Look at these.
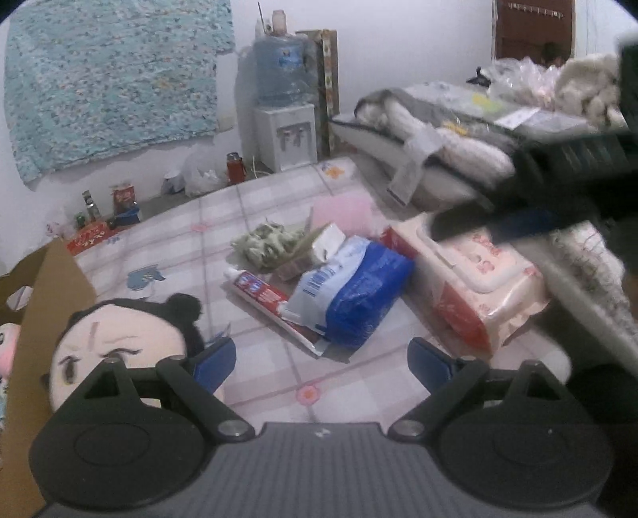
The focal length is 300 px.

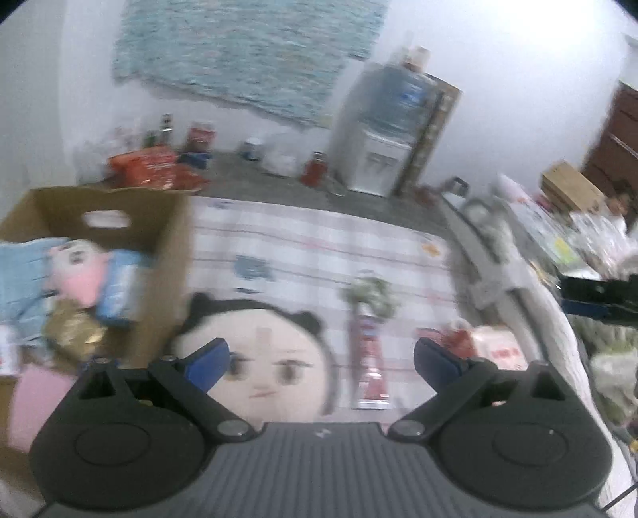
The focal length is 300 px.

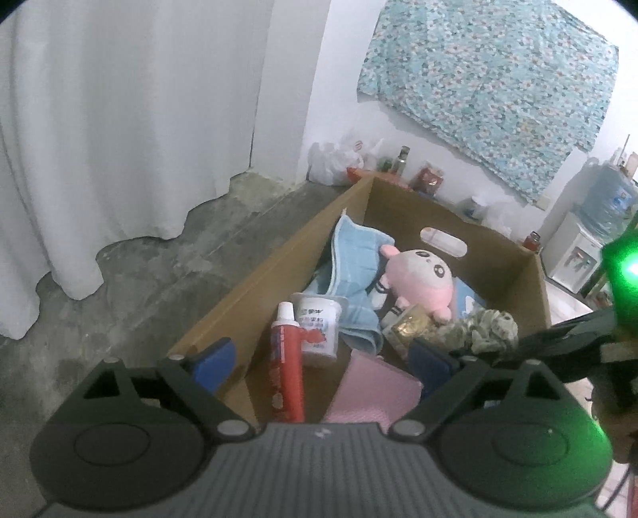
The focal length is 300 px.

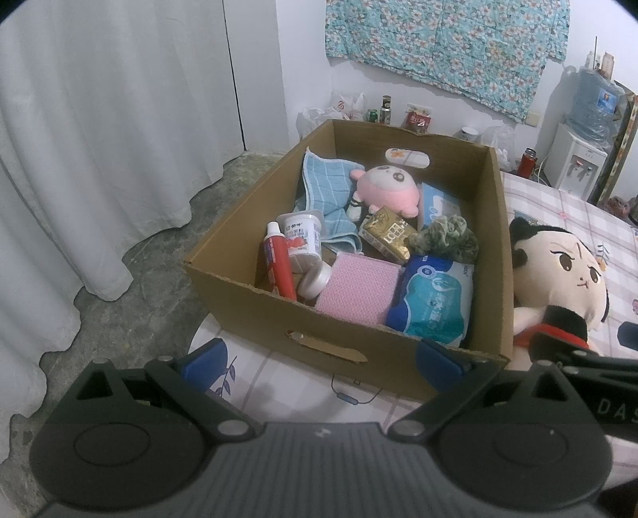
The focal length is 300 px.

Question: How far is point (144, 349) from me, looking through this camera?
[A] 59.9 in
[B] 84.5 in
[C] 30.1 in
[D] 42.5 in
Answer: C

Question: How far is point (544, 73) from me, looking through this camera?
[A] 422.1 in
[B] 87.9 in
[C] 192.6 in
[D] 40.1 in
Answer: D

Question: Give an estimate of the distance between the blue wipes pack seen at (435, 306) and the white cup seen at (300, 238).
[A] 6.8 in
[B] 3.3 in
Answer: A

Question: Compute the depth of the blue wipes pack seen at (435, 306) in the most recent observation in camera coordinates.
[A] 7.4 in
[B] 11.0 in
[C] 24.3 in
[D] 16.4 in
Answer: B

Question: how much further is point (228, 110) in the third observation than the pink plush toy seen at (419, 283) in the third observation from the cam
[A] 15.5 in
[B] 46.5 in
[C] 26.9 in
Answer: C

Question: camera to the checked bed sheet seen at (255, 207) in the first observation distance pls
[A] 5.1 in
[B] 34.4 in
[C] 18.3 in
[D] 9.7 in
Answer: C

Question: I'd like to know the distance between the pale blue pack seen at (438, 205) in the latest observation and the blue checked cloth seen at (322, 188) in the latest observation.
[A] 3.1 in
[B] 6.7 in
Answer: B

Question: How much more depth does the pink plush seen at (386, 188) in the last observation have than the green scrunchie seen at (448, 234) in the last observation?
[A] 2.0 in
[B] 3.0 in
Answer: B

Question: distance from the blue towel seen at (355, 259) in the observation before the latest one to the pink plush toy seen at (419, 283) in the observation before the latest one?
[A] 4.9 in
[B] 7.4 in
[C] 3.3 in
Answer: C

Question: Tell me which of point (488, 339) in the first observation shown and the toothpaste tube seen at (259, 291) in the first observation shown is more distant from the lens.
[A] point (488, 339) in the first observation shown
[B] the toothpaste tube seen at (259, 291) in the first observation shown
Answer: B

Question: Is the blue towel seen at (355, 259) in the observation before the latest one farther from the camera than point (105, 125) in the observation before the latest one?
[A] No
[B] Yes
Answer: A

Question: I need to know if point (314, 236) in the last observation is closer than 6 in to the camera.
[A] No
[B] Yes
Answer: A

